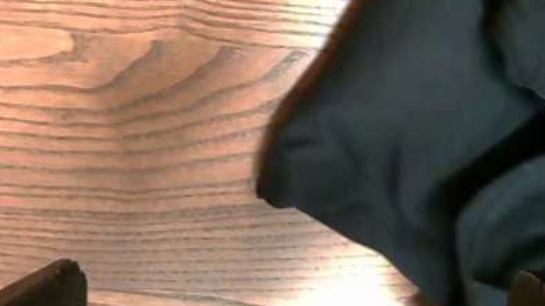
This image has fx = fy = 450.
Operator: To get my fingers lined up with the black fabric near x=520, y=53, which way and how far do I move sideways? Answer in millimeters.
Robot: 93 millimeters right
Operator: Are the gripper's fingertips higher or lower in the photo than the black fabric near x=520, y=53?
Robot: lower
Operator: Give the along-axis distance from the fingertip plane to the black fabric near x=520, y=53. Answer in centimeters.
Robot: 11.1 centimeters
